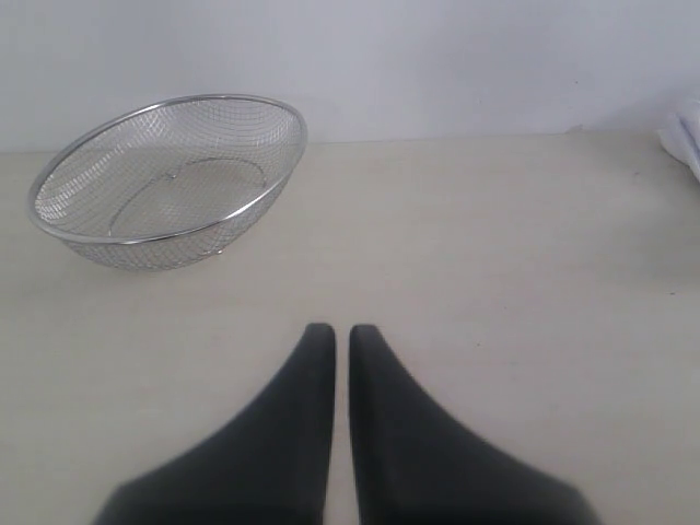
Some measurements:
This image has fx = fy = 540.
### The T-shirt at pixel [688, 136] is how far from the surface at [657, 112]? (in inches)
About 3 inches.

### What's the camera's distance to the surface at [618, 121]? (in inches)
About 27 inches.

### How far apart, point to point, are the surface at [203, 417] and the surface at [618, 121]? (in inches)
About 24 inches.

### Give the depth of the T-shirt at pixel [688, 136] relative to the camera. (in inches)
About 24 inches.

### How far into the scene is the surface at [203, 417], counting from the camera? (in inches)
About 13 inches.

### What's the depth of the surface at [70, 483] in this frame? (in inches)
About 12 inches.

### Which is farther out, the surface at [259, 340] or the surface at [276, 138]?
The surface at [276, 138].

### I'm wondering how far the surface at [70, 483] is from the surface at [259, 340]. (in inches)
About 6 inches.

